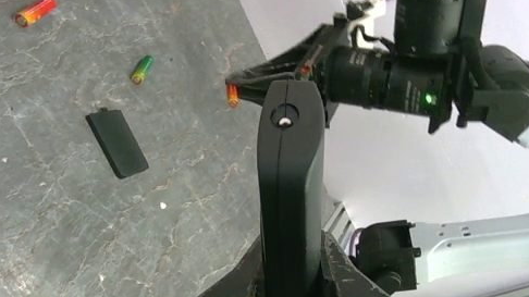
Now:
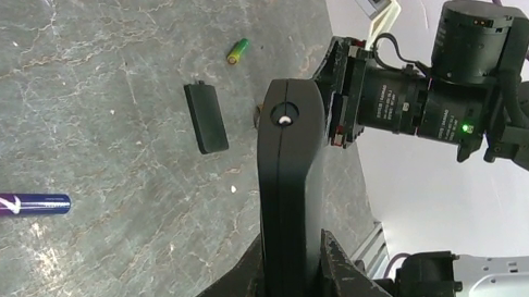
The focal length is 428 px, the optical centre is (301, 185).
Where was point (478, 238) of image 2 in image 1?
[436, 197]
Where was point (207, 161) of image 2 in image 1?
[127, 185]
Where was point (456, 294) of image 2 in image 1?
[415, 259]
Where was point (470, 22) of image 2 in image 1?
moved
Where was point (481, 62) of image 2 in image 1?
moved
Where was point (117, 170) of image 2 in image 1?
[21, 216]
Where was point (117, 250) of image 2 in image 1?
[36, 295]
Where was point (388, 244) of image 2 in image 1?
[352, 221]
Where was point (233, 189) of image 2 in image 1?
[163, 206]
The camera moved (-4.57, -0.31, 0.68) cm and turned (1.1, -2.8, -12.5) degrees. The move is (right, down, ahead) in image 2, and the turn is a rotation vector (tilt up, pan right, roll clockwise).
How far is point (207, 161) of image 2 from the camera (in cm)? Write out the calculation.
Same point in image 1: (127, 185)
Lens distortion: small
Corrected for the turn = (127, 185) rotated by (-1.1, 2.8, 12.5) degrees = (154, 158)
Shift in x = 154 - 207 = -53 px
Pixels from centre = 154 - 301 = -147 px
Depth = (focal length * move right - pixels from centre * move ahead) / shift = (428 * (-4.57) - (-147) * 0.68) / (-53) = (-1955.96 - (-99.96)) / (-53) = -1856 / (-53) = 35.0 cm
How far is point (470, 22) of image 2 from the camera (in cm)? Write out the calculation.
Same point in image 1: it moved, so can't triangulate
Depth ≈ 32.6 cm
